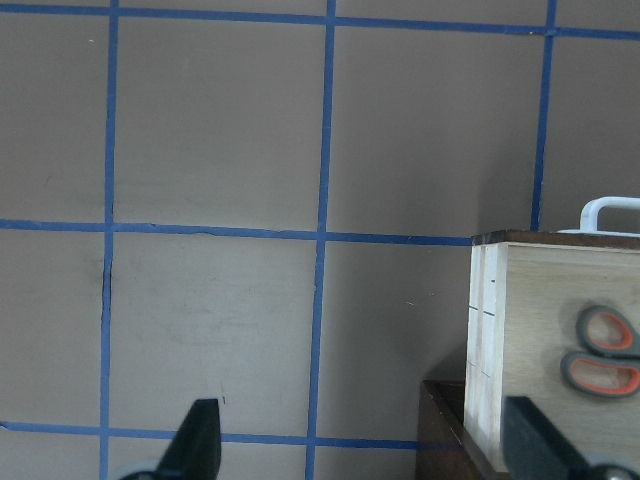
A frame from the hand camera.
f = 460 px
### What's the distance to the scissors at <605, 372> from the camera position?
About 408 millimeters from the camera.

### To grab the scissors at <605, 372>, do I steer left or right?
Right, judging by the image.

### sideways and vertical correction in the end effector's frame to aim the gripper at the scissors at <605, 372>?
It's 238 millimeters right and 84 millimeters down in the gripper's frame.

